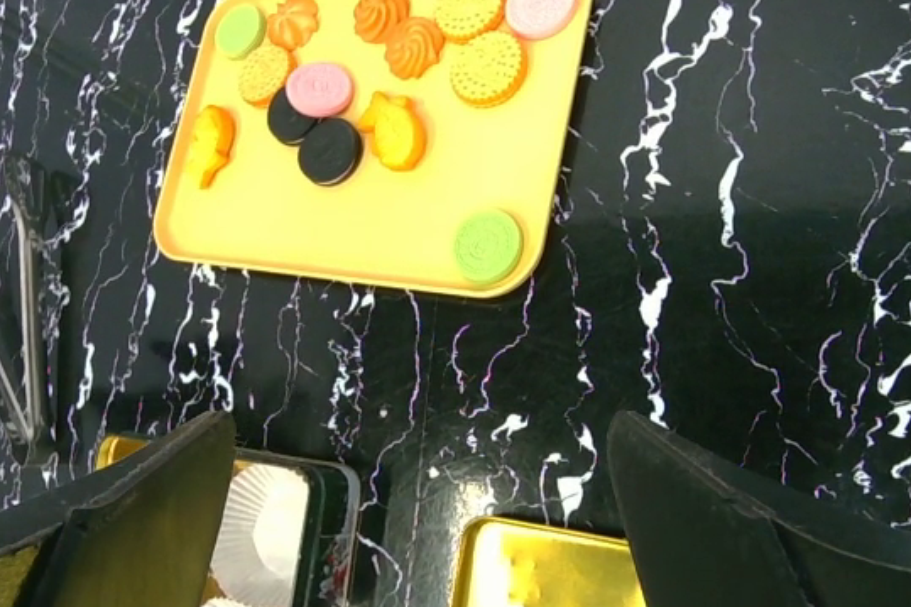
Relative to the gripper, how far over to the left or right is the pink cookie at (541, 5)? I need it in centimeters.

7.4 cm right

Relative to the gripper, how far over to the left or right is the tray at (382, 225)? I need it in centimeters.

2.5 cm left

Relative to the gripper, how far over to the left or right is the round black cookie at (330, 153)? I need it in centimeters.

6.1 cm left

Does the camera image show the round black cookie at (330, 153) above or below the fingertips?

above

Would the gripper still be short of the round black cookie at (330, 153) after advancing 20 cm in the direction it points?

yes

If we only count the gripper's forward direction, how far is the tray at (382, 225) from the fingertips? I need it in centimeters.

~25.3 cm

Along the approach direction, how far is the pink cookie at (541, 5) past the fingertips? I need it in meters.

~0.334 m

